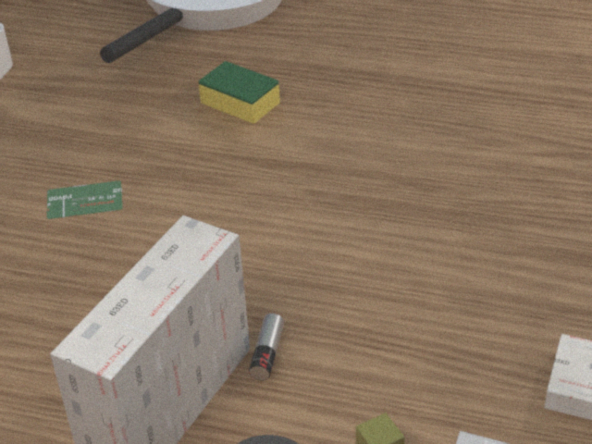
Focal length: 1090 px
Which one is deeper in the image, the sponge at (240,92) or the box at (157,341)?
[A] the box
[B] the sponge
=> B
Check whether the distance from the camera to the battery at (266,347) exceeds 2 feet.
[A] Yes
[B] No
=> A
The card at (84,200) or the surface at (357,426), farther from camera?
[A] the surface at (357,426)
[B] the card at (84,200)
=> B
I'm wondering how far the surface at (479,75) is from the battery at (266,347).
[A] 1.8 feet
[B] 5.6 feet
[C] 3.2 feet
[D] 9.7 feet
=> A
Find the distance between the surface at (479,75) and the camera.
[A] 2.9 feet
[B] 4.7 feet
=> B
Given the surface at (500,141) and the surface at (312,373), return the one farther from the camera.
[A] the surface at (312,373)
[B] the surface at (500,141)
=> B
